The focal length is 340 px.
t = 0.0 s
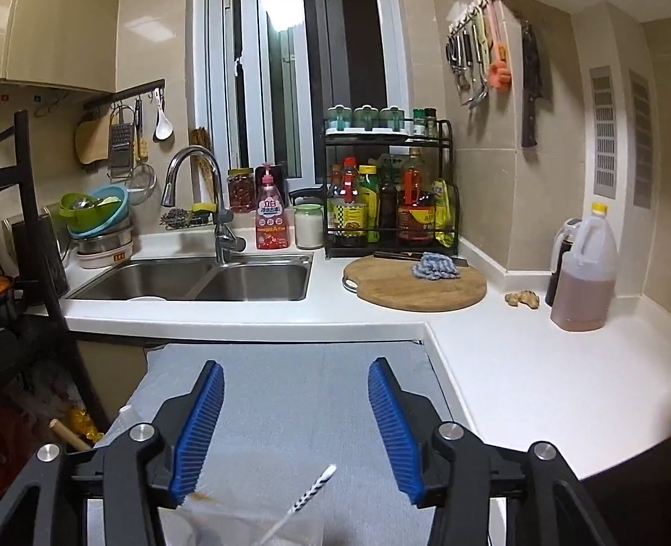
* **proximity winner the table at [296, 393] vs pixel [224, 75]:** the table at [296, 393]
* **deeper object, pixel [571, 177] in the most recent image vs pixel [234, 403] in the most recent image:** pixel [571, 177] in the most recent image
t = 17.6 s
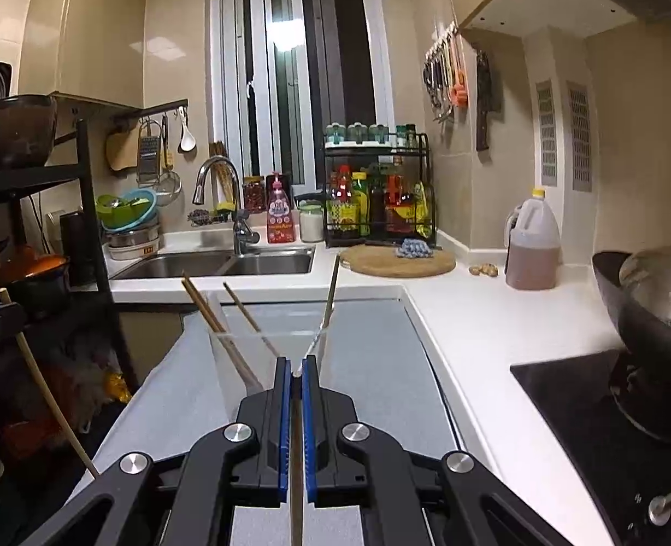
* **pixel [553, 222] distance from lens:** 704 mm
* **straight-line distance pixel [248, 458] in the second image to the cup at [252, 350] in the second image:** 329 mm
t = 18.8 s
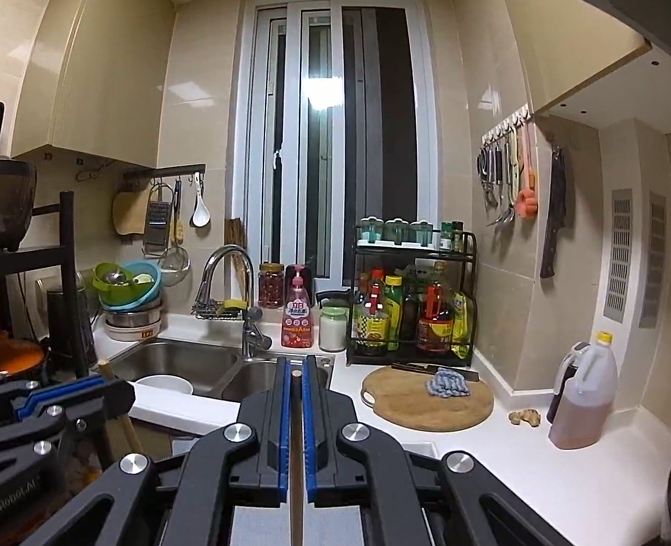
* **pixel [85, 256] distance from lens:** 1016 mm
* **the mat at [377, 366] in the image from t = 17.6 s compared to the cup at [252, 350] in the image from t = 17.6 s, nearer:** the cup
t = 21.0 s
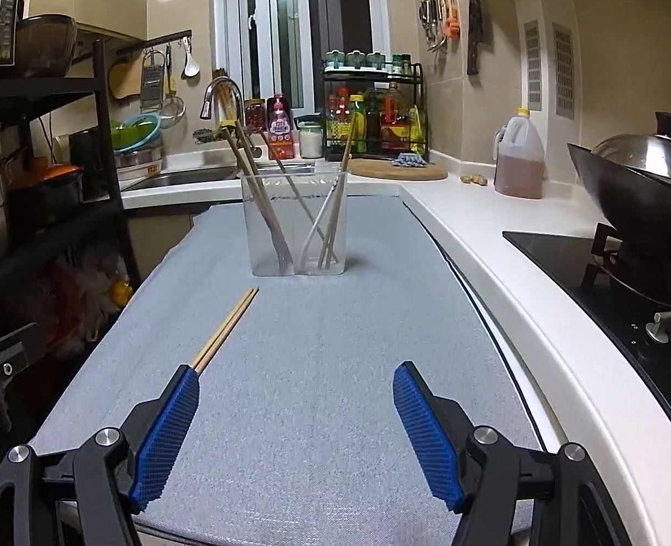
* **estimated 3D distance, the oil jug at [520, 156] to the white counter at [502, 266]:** 544 mm
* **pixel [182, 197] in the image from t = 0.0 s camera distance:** 1087 mm
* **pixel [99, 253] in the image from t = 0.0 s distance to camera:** 940 mm
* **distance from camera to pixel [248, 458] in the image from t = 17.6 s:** 72 mm
